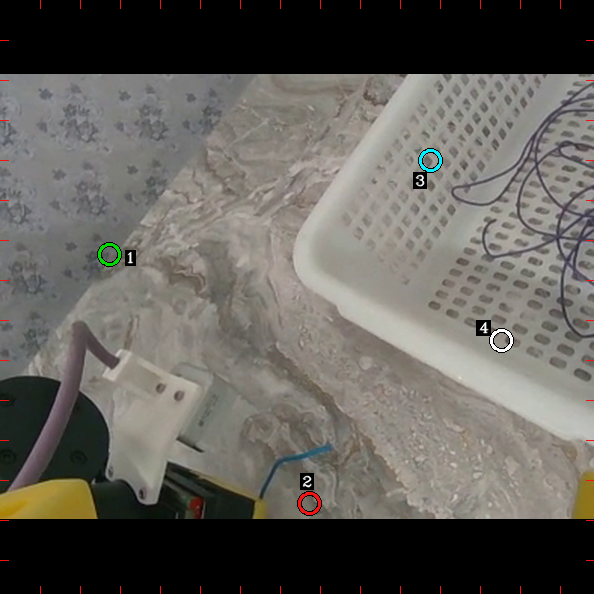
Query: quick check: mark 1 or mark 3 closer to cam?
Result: mark 3
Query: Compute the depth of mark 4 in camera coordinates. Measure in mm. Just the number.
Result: 375
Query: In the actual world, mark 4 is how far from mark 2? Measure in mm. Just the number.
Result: 168
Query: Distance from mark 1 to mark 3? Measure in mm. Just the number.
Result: 468
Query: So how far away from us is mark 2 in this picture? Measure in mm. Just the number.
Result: 400
